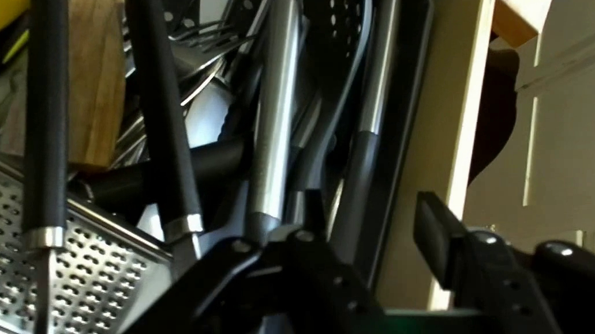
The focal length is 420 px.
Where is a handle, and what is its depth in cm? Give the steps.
Position in the image: (175, 193)
Endpoints: (141, 107), (180, 100)
Size in pixels = sqrt((180 - 141)^2 + (107 - 100)^2) = 40 px
Actual size: about 1.8 cm
Depth = focal length * actual size / size in pixels = 420 * 1.8 / 40 = 18.9 cm
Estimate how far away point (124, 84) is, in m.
0.230
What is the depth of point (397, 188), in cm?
29.9
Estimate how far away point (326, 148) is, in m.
0.278
